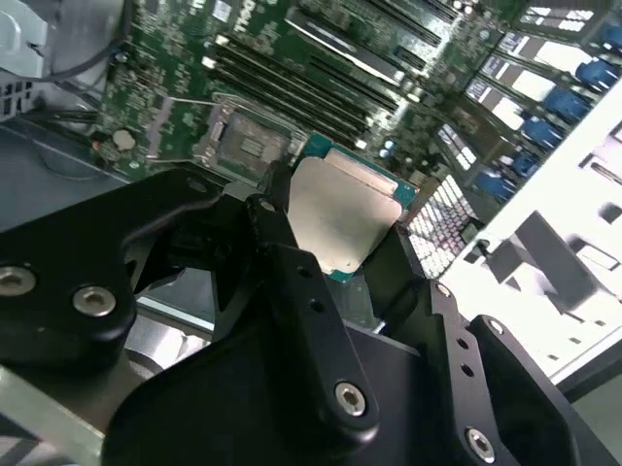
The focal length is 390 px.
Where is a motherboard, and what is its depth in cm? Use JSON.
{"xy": [321, 58], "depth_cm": 32.8}
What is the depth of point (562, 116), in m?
0.223
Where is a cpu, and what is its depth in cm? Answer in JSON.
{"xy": [345, 218], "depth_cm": 14.4}
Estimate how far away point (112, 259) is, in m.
0.069
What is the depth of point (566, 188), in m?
0.397
